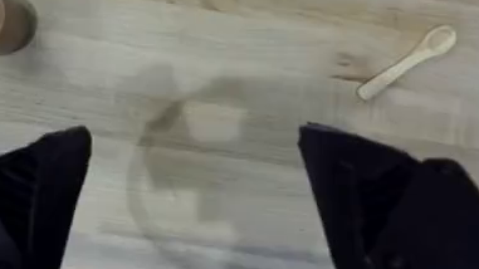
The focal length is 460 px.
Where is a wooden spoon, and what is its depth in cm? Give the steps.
Pixel: (439, 40)
Edges: (358, 95), (454, 31)
Size in pixels = sqrt((454 - 358)^2 + (95 - 31)^2) = 115 px
Physical size: about 11.3 cm
Distance = focal length * physical size / size in pixels = 460 * 11.3 / 115 = 45.2 cm
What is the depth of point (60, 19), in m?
0.438
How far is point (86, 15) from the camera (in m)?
0.439
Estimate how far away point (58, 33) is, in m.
0.438
